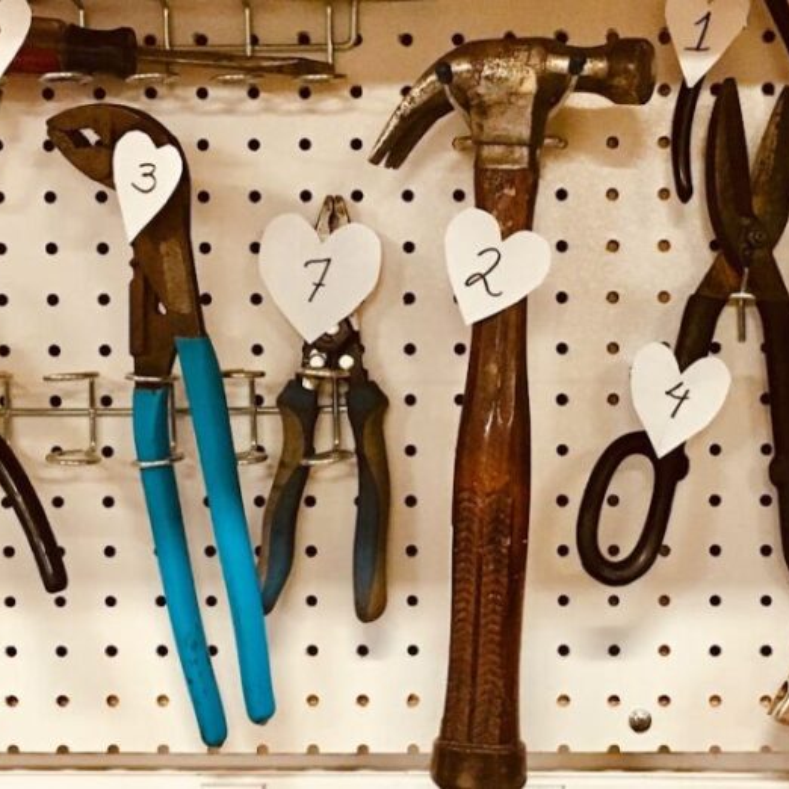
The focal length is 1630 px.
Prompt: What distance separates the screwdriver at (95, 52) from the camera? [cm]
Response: Approx. 76.0 centimetres

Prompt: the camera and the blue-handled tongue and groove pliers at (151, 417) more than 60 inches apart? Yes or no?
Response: No

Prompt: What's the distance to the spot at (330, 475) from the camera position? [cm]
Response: Approx. 81.5 centimetres

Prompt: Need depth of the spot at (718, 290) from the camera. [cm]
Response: Approx. 78.1 centimetres

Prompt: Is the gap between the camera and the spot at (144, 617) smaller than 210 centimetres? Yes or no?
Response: Yes

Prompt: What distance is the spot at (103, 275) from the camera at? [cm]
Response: Approx. 80.8 centimetres

